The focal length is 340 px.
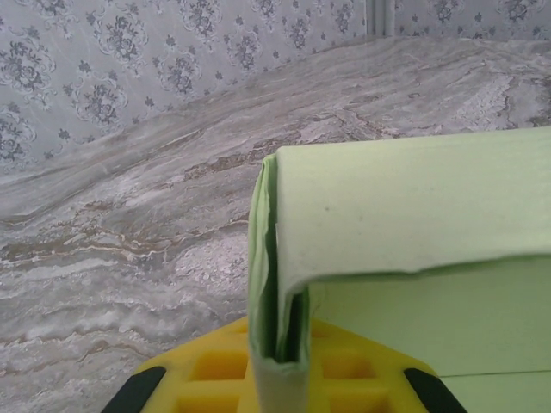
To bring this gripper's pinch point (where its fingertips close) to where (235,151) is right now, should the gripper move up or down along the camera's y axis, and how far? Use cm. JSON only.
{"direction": "up", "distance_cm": 8.9}

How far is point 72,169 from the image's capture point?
365mm

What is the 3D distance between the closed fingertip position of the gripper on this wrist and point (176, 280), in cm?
12.9

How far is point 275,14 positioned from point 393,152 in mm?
568

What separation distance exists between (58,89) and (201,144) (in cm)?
19.7

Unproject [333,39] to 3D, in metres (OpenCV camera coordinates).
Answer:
(0.102, -0.319, 0.637)

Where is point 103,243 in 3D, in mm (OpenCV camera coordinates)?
(-130, 27, 248)

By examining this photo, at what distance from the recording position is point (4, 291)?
22.3cm

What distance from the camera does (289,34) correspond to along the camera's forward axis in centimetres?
57.3

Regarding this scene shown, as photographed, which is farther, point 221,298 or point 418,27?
point 418,27

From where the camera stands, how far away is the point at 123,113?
454 mm

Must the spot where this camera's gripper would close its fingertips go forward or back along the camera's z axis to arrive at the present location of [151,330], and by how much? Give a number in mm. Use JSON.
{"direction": "forward", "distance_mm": 85}

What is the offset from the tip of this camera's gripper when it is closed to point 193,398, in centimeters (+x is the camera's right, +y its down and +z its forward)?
(-1.6, -0.2, -3.5)

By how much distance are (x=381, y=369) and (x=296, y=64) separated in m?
0.555

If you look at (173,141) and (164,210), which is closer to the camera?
(164,210)

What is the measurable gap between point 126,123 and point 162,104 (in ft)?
0.188

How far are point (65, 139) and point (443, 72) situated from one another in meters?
0.479

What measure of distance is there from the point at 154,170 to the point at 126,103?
0.598 ft

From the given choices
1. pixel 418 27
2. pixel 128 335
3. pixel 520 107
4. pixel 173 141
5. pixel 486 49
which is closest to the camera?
pixel 128 335

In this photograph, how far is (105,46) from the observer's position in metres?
0.412

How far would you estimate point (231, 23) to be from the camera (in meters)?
0.502

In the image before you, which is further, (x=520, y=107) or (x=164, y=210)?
(x=520, y=107)

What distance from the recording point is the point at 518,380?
11.3 centimetres

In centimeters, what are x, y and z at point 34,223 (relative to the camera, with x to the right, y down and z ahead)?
(-21.0, 1.4, 28.7)

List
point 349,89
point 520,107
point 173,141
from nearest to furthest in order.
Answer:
point 520,107
point 173,141
point 349,89

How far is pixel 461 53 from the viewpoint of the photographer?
456 millimetres

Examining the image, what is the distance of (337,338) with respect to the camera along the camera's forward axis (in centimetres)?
7.4
